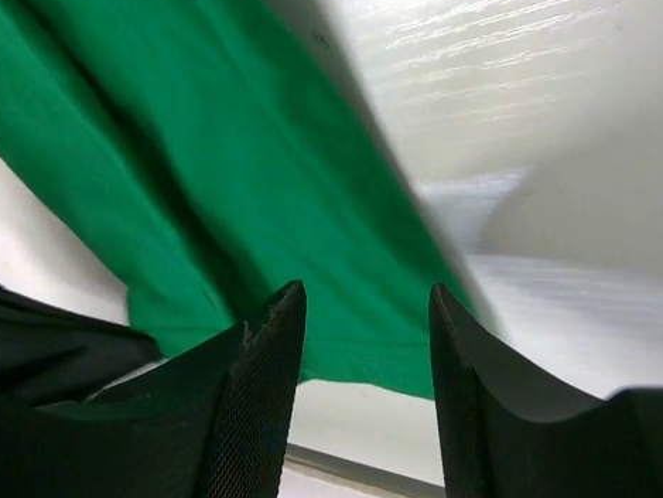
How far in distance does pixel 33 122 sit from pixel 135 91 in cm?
8.2

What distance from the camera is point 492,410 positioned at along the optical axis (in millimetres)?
68

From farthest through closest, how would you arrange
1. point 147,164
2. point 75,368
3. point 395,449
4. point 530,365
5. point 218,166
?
point 75,368
point 395,449
point 147,164
point 218,166
point 530,365

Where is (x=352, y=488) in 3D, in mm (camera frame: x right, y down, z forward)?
(11, 123, 289)

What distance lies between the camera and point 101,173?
24.1 centimetres

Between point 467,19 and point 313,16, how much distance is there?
4.2 cm

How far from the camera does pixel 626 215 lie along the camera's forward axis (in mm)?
119

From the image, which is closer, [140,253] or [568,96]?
[568,96]

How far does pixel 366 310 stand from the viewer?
18.9cm

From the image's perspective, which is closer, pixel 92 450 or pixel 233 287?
pixel 92 450

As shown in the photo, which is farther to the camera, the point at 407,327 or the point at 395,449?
the point at 395,449

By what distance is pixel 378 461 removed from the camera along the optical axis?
0.885 ft

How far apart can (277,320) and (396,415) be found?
0.13m

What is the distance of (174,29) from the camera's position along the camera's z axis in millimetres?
160

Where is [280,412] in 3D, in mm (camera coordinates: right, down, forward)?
(-11, 35, 122)

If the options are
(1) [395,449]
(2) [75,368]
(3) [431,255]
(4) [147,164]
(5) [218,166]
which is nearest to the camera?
(3) [431,255]

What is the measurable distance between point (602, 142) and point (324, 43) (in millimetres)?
73

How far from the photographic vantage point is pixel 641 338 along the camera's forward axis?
0.14m

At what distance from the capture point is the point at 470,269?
15.8cm

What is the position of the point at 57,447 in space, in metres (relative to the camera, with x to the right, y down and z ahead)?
(-0.022, 0.016, 0.048)

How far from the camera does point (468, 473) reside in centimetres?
7.8

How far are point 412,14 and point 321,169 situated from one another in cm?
5.1

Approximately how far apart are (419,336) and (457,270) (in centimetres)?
3.0
